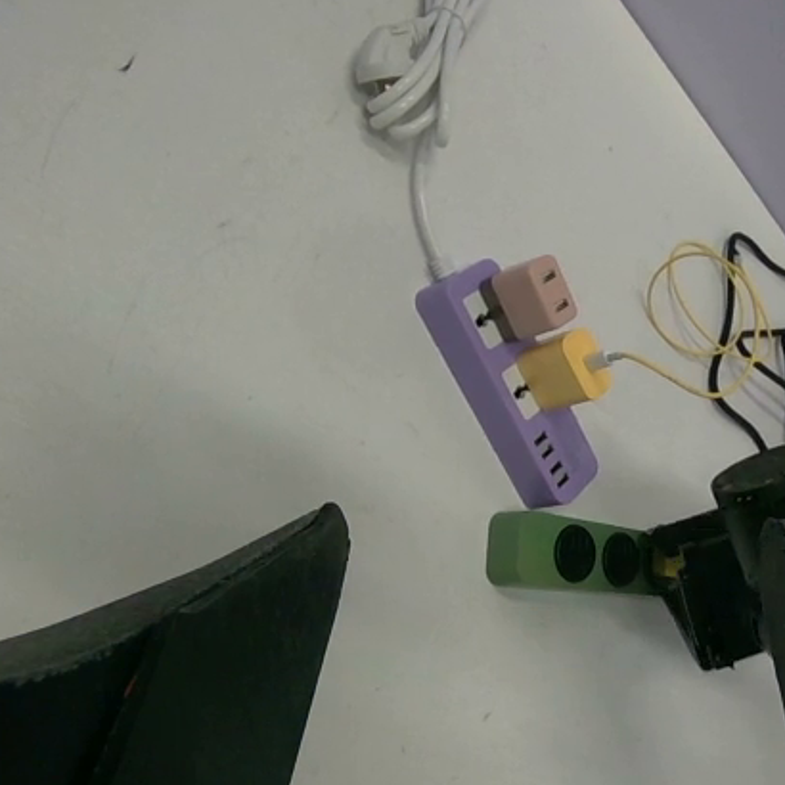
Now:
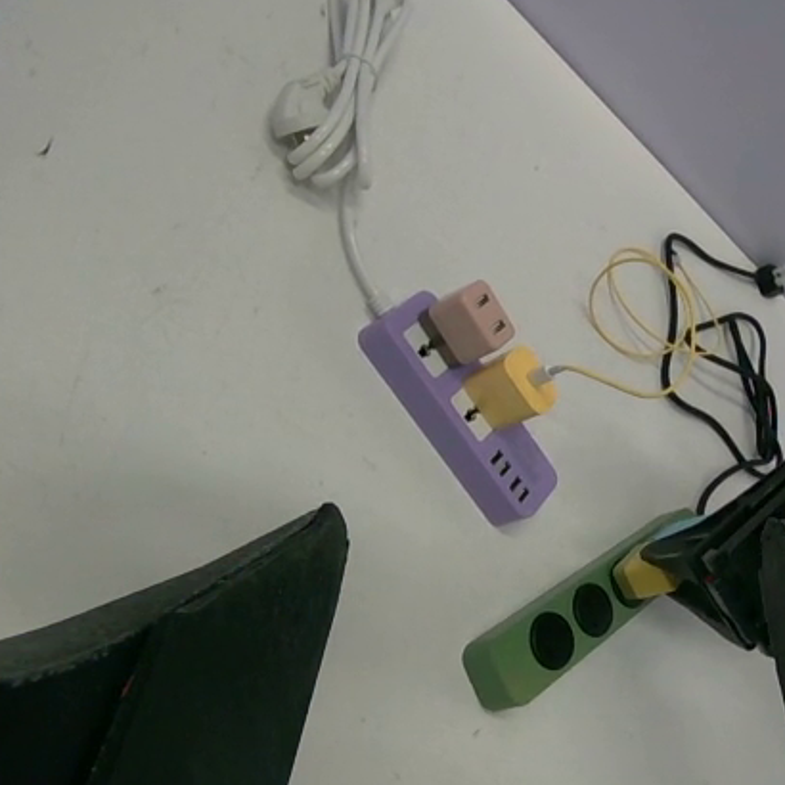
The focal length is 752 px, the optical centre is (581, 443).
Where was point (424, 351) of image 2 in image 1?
[481, 320]
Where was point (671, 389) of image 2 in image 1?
[719, 395]
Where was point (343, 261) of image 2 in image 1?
[410, 218]
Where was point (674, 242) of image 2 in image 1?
[738, 241]
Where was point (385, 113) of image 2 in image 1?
[468, 73]
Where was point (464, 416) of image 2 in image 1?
[513, 392]
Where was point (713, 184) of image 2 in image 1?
[783, 188]
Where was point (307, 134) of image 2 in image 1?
[389, 84]
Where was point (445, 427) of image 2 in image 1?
[492, 401]
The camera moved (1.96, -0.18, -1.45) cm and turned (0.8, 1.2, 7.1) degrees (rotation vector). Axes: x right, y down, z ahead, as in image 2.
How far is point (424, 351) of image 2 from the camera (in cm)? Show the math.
Same point in image 1: (481, 320)
Lens distortion: small
Corrected for the turn = (481, 320) rotated by (-0.8, -1.2, -7.1) degrees = (451, 345)
Shift in x = 451 − 424 = 27 px
Pixels from centre = 451 − 581 = -130 px
Depth = (focal length × move right − pixels from centre × move ahead) ÷ shift = (752 × 1.96 − (-130) × (-1.45)) ÷ 27 = (1473.92 − 188.5) ÷ 27 = 1285.42 ÷ 27 = 47.6 cm
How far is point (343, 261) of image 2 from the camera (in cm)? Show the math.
Same point in image 1: (410, 218)
Lens distortion: small
Corrected for the turn = (410, 218) rotated by (-0.8, -1.2, -7.1) degrees = (368, 252)
Shift in x = 368 − 343 = 25 px
Pixels from centre = 368 − 581 = -213 px
Depth = (focal length × move right − pixels from centre × move ahead) ÷ shift = (752 × 1.96 − (-213) × (-1.45)) ÷ 25 = (1473.92 − 308.85) ÷ 25 = 1165.07 ÷ 25 = 46.6 cm
